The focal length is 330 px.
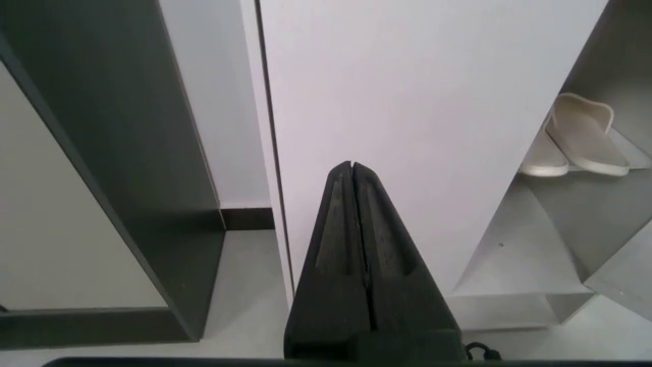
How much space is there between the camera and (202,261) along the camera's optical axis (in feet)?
2.284

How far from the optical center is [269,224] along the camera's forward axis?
0.863 metres

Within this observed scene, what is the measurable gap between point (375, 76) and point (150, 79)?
1.192 feet

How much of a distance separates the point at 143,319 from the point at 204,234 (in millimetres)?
198

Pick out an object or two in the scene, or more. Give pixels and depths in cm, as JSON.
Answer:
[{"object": "white slippers", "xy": [576, 133], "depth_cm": 49.6}]

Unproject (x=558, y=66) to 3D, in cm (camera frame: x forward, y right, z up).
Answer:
(30.3, 21.5, 11.2)

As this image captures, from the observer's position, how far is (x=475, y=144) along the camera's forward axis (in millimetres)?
367

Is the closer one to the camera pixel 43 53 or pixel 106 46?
pixel 43 53

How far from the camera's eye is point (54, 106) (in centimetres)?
31.6

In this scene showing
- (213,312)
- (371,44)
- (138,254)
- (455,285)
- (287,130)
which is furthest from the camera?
(213,312)

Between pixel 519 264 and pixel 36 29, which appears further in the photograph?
pixel 519 264

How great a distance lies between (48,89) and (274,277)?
22.43 inches

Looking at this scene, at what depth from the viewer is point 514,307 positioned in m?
0.683

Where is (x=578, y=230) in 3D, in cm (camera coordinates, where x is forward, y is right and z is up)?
(60.7, 46.6, -7.7)

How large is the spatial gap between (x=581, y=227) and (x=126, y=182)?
0.748 meters

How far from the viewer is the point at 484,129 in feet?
1.156

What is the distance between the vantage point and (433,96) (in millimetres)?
326

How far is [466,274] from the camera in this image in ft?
1.989
